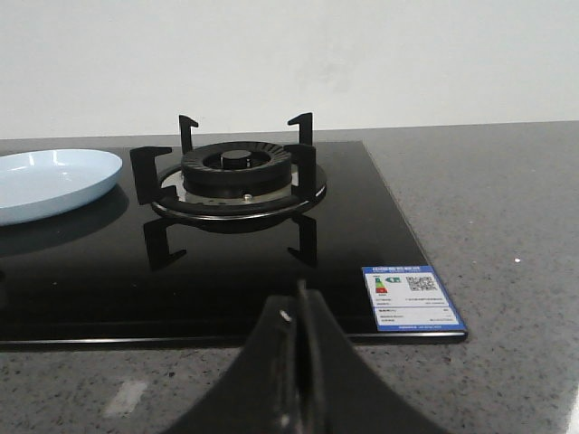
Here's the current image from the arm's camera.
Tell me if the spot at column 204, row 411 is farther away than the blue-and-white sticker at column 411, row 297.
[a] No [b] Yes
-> [a] No
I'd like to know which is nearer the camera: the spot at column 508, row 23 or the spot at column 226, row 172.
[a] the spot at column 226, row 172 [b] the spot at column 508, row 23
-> [a] the spot at column 226, row 172
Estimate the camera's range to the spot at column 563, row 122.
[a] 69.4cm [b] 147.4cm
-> [a] 69.4cm
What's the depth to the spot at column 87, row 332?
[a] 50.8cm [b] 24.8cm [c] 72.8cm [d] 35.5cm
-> [b] 24.8cm
